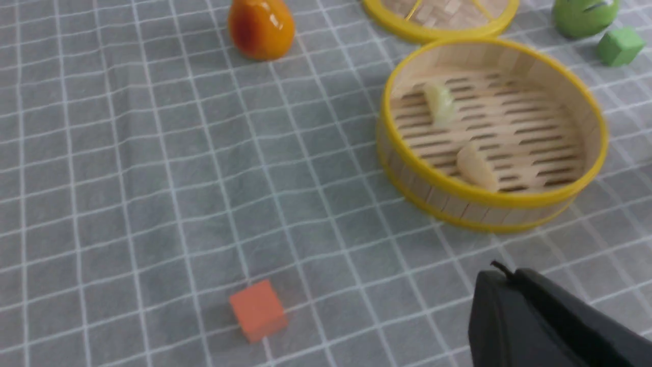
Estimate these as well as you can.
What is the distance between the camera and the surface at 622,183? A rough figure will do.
50 cm.
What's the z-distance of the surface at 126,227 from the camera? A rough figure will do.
45 cm.
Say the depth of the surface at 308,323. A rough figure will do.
40 cm.
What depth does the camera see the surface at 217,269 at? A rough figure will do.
43 cm.
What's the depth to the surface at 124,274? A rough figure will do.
42 cm.
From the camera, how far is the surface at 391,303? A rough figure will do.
41 cm.
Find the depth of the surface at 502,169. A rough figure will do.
46 cm.
